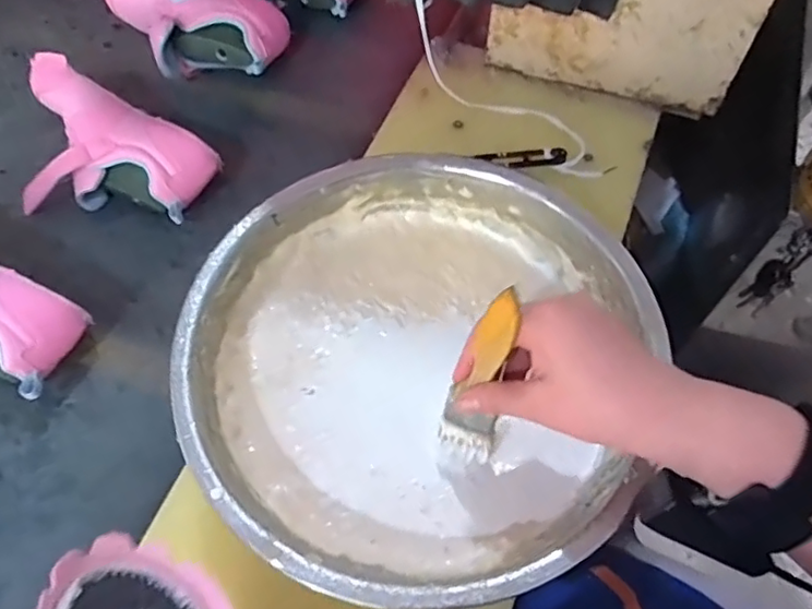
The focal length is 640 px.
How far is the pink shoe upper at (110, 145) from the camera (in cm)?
66.9
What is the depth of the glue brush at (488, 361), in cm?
39.9
